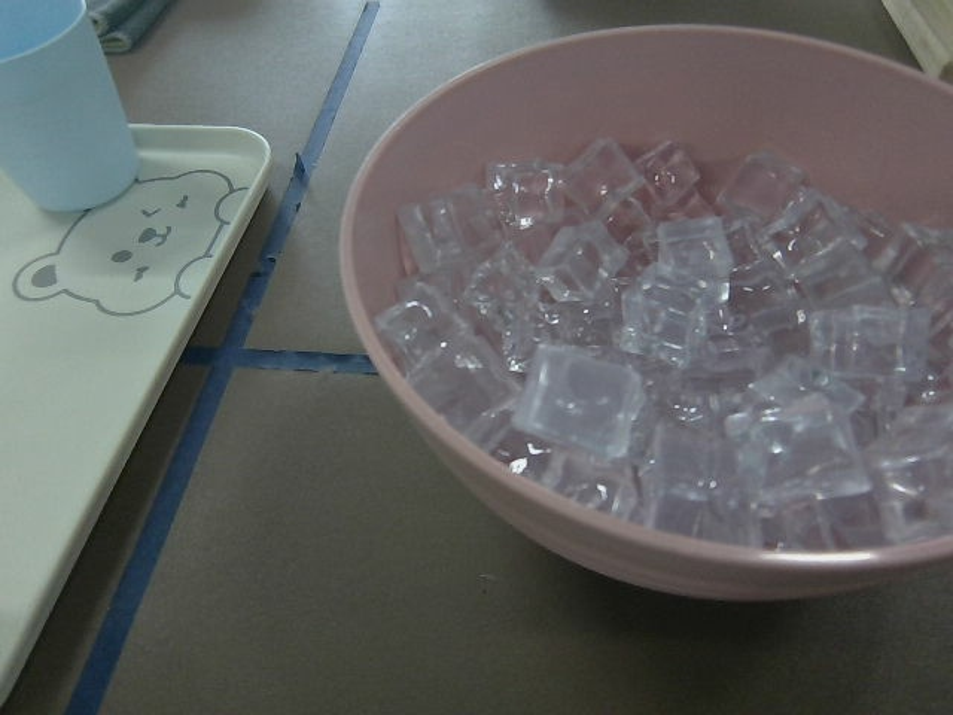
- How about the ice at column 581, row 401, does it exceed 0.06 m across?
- No.
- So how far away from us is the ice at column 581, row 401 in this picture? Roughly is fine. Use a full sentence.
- The z-distance from the camera to the ice at column 581, row 401 is 6 in.
